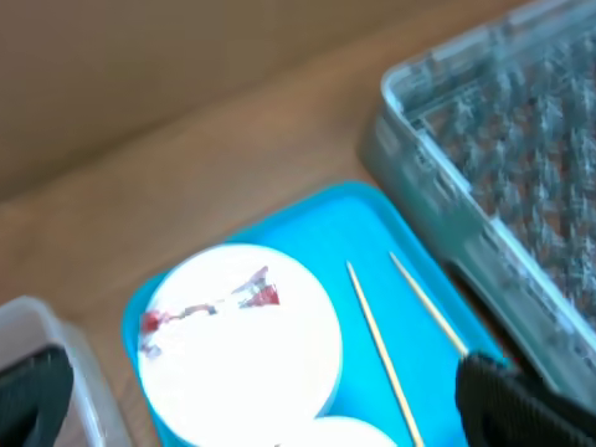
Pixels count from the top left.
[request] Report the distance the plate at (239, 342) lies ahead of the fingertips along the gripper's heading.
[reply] I'd say 21.7 centimetres.
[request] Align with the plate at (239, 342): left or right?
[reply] Left, that's it.
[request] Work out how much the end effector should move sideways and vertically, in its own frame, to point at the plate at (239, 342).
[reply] The gripper should go 2.4 centimetres to the left and 19.0 centimetres down.
